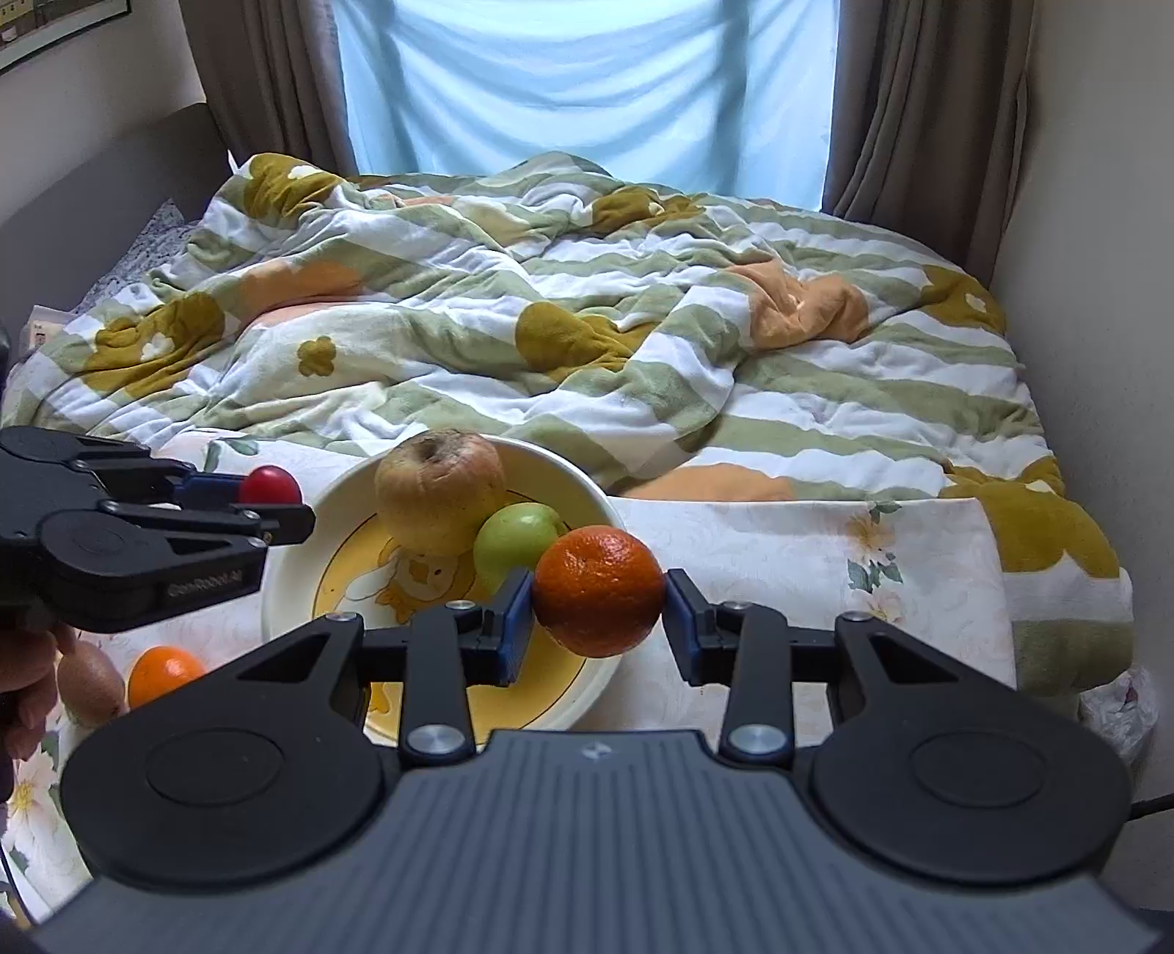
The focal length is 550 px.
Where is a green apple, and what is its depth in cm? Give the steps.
Pixel: (513, 547)
Edge pixels: (474, 567), (556, 512)
Size in pixels = √((556 − 474)² + (567 − 512)²) = 99 px
Physical size ≈ 4.7 cm
Distance = focal length × physical size ÷ size in pixels = 550 × 4.7 ÷ 99 = 26.1 cm
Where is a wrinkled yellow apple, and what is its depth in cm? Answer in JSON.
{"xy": [439, 489], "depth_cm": 25.7}
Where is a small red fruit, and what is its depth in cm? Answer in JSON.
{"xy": [271, 486], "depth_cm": 21.2}
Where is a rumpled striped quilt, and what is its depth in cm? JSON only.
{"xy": [551, 309], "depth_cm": 68.9}
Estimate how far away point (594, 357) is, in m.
0.654
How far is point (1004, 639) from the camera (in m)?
0.228
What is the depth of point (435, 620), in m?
0.093
